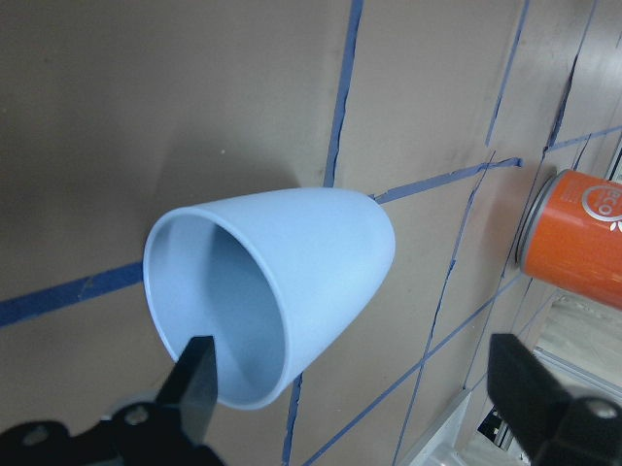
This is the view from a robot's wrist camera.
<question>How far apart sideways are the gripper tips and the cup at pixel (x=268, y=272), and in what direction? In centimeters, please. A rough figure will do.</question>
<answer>3 left</answer>
